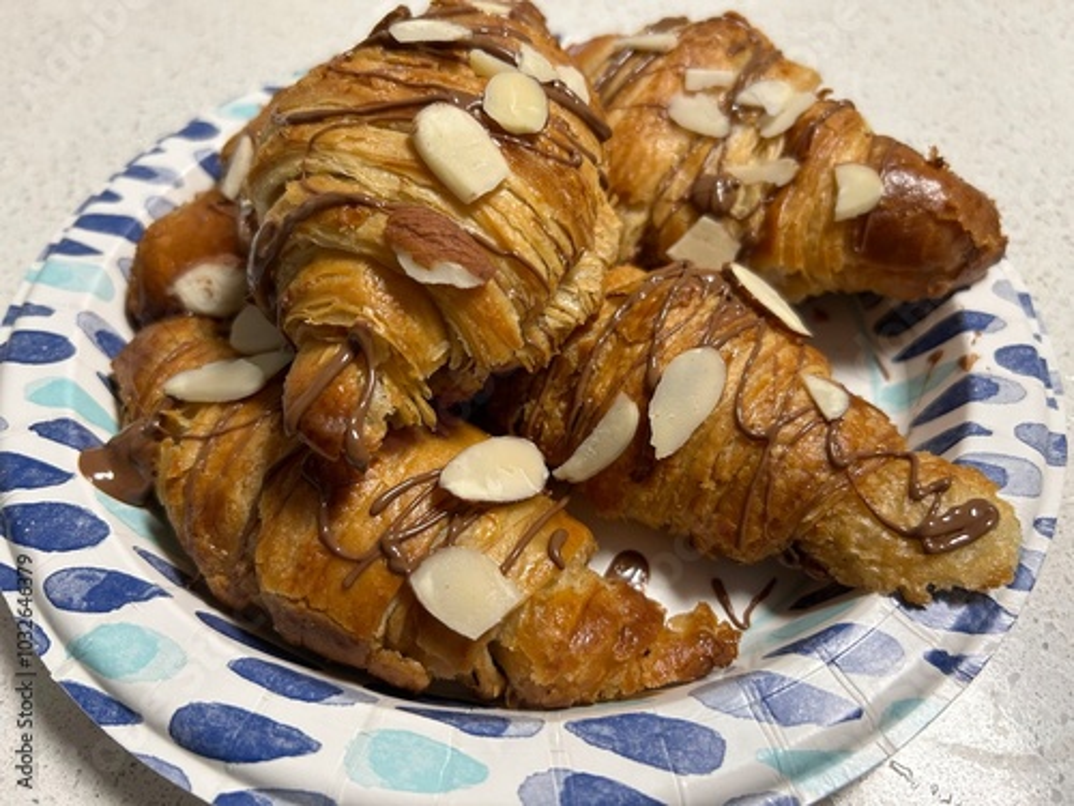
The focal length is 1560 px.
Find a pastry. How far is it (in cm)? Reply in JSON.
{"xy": [383, 549], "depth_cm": 24.5}
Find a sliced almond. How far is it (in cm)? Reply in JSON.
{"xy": [226, 379], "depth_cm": 27.3}
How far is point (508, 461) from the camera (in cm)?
25.7
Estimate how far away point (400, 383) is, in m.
0.251
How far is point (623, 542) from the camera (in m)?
0.286
